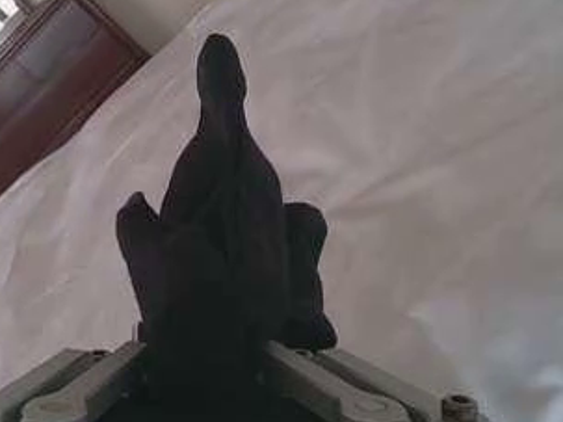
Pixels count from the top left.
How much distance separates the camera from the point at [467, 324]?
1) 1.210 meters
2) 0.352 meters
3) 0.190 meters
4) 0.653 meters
2
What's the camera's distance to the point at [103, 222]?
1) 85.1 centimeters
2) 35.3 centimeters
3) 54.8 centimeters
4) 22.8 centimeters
1
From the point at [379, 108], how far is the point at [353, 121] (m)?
0.023 meters
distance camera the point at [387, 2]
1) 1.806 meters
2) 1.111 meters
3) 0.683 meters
3
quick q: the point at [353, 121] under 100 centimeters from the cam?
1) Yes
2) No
1
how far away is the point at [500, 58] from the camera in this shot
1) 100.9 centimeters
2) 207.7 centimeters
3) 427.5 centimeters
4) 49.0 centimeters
4
